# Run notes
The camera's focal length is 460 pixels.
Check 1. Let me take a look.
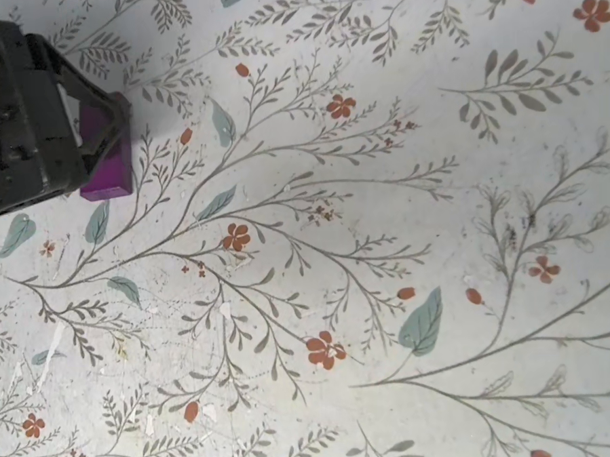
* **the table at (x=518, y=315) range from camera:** 23.7 centimeters.
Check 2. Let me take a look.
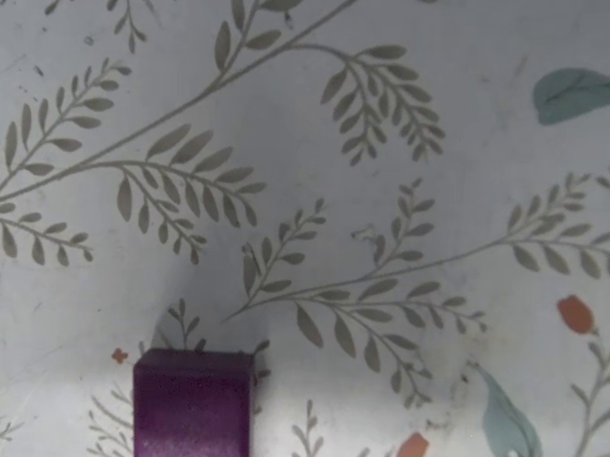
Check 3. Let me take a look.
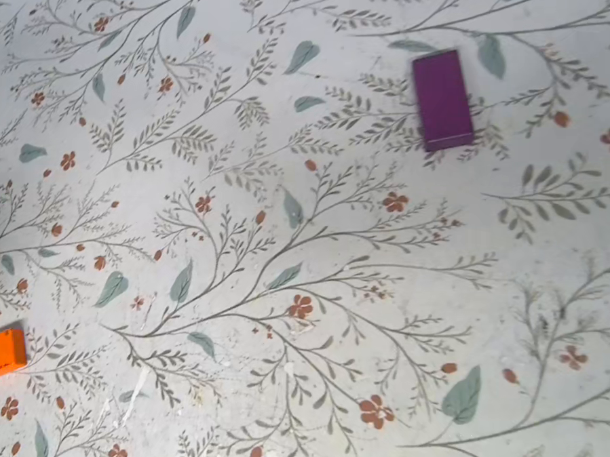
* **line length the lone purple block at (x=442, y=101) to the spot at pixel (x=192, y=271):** 20.4 centimeters.
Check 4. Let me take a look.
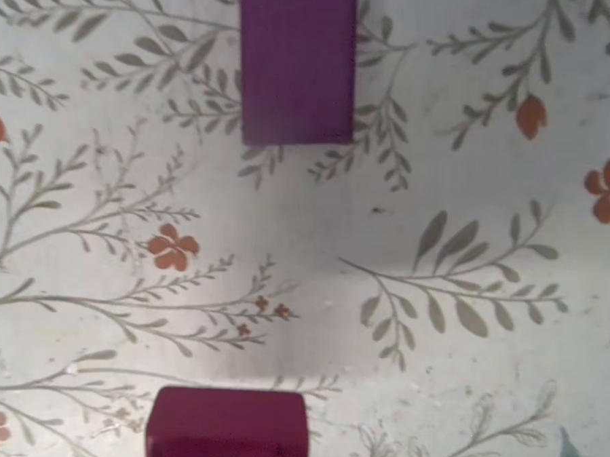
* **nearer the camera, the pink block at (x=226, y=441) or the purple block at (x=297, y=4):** The pink block.
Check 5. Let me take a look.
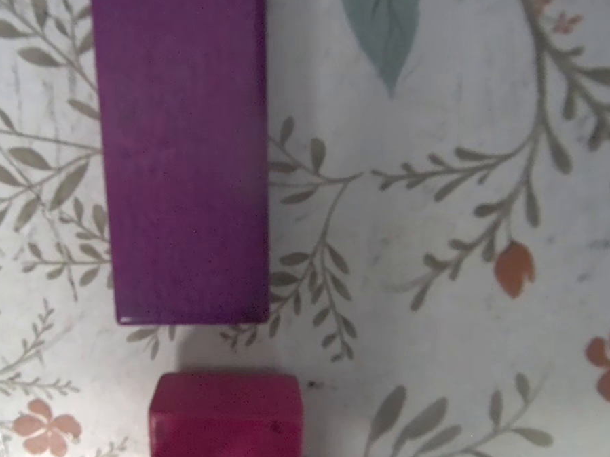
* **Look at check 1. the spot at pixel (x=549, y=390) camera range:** 22.9 centimeters.
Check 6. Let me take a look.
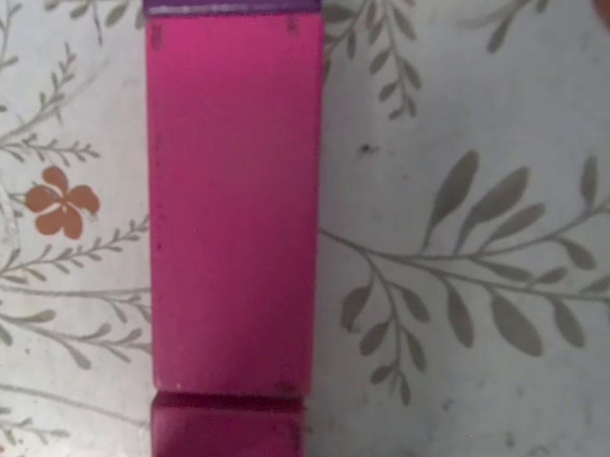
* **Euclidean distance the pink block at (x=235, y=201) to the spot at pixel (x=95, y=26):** 4.5 centimeters.
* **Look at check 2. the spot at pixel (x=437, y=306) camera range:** 11.9 centimeters.
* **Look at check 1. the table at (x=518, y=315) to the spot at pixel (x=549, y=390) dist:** 3.4 centimeters.
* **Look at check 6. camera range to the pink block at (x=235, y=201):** 7.6 centimeters.
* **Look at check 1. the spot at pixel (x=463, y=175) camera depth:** 25.4 centimeters.
